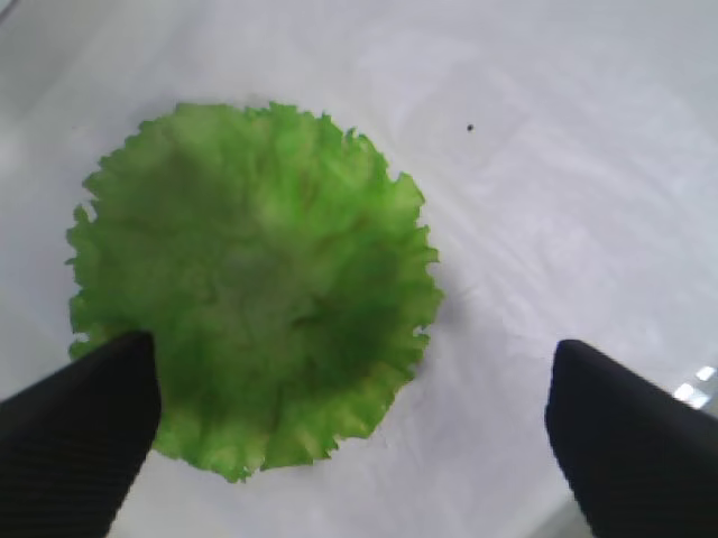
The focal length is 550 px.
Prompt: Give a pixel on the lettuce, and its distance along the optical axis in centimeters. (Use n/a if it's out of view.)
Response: (252, 280), 16.9 cm

